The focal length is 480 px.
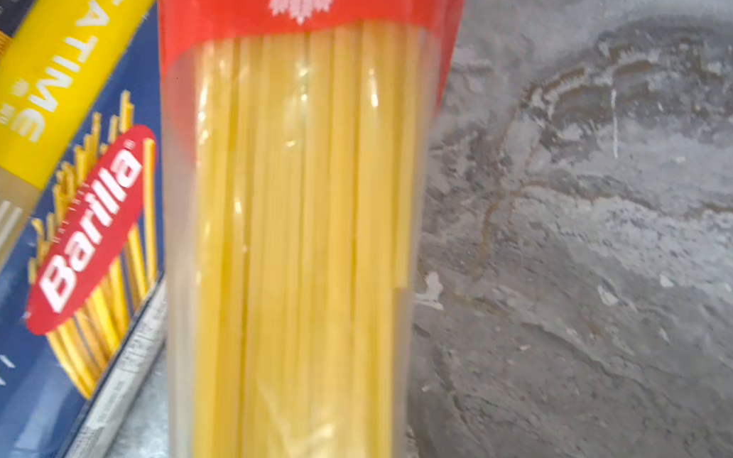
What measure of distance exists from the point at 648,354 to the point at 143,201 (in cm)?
18.4

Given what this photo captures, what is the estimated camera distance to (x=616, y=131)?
0.21 metres

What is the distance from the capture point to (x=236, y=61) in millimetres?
67

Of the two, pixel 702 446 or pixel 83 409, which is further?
pixel 702 446

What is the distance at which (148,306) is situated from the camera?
0.17 metres

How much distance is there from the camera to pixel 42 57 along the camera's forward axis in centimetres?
19.3

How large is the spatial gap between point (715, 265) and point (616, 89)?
0.225 feet

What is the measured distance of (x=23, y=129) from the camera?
7.22 inches

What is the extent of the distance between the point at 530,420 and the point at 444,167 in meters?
0.09

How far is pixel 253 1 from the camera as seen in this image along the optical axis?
2.68 inches

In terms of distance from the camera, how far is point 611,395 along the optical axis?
185 mm

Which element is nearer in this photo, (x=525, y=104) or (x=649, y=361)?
(x=649, y=361)

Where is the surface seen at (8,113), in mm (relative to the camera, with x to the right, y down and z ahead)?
(-162, -49, 187)

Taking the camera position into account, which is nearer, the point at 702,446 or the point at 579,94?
the point at 702,446

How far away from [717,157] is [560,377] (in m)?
0.10

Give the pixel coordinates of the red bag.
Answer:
[287,230]

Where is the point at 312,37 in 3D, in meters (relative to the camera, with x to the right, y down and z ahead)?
(-0.009, -0.027, 0.071)

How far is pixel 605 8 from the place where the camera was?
0.714ft
